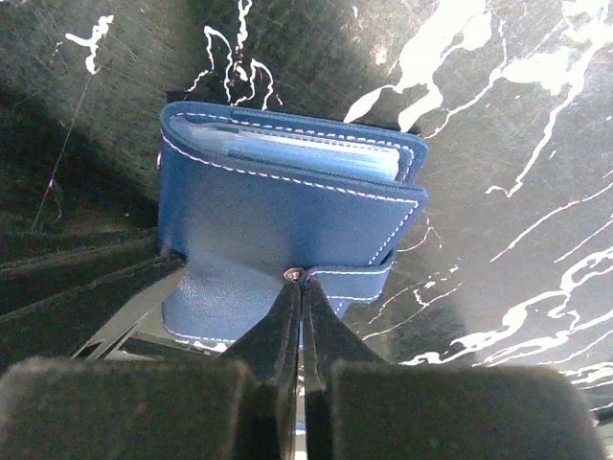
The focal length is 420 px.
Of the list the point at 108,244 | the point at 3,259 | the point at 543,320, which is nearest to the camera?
the point at 3,259

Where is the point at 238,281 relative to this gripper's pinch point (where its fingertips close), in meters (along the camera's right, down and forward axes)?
(-0.023, -0.002, 0.004)

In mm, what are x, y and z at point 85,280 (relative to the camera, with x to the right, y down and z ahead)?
(-68, 15, 126)

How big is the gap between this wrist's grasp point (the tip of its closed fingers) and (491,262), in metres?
0.086

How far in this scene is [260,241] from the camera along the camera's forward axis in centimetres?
13.6

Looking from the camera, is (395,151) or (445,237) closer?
(395,151)

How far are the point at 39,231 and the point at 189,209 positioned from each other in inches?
2.44

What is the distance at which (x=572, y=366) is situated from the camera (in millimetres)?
273

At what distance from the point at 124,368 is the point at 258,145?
89mm

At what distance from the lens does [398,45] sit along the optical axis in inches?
4.05

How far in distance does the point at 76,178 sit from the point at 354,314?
0.133 metres

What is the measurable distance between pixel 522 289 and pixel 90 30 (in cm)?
19.6

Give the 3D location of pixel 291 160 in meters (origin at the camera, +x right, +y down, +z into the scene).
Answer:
(-0.004, -0.019, 0.116)

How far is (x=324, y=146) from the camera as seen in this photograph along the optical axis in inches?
4.64

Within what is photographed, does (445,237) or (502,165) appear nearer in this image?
(502,165)

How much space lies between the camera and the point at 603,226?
16.2 cm

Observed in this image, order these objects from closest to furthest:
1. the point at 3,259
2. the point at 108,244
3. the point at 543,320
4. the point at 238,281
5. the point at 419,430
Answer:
the point at 419,430
the point at 3,259
the point at 108,244
the point at 238,281
the point at 543,320

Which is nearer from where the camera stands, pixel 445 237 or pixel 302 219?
pixel 302 219

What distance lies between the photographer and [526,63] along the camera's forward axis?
0.109 m

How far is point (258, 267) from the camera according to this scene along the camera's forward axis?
0.147m

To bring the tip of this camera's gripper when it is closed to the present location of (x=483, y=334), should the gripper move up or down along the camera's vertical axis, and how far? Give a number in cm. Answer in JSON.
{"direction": "down", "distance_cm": 3.7}

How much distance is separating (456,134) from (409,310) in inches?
4.09

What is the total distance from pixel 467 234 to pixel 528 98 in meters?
0.059

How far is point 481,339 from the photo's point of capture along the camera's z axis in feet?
0.763

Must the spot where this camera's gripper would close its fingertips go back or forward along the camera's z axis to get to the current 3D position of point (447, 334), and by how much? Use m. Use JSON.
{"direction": "forward", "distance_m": 0.075}

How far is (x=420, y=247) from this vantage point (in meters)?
0.165

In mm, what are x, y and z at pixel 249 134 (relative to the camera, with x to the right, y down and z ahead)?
(-16, -26, 114)
